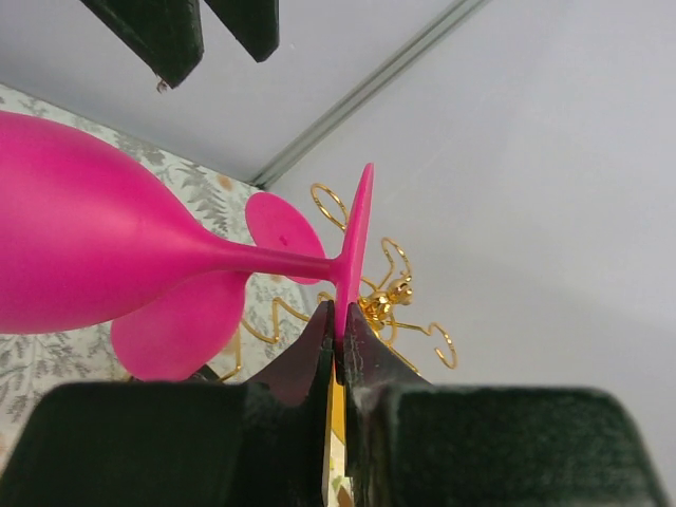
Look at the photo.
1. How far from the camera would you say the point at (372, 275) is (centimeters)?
About 79.8 cm
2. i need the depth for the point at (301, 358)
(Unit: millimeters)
About 92 mm
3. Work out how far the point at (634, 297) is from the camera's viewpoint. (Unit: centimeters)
About 56.4 cm
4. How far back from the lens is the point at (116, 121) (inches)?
About 28.1 in
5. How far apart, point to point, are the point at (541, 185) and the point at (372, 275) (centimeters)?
About 33.1 cm
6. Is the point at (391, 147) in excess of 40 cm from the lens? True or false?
True
